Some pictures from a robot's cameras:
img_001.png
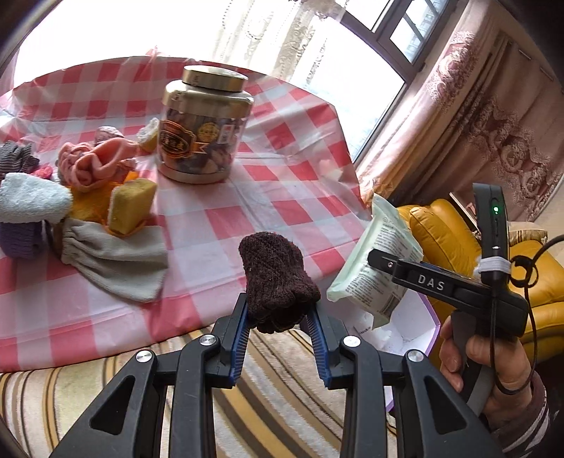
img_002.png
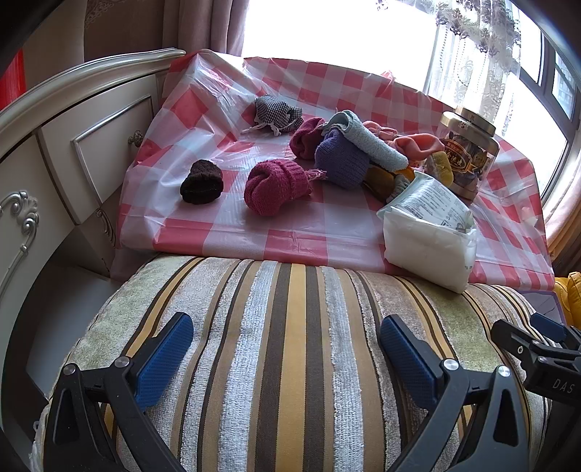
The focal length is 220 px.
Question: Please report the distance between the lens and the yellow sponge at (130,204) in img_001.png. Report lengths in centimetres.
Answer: 17.8 centimetres

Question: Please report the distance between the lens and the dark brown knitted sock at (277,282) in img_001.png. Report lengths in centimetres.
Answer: 10.2 centimetres

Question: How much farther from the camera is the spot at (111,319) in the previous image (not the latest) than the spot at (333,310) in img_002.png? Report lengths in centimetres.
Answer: 2.8 centimetres

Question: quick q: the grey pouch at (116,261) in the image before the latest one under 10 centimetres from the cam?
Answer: No

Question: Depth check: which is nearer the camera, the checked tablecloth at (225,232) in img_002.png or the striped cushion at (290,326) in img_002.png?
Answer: The striped cushion

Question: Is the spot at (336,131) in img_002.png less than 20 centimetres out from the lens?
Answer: No

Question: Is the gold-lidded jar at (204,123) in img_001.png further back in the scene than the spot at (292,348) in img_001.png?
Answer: Yes

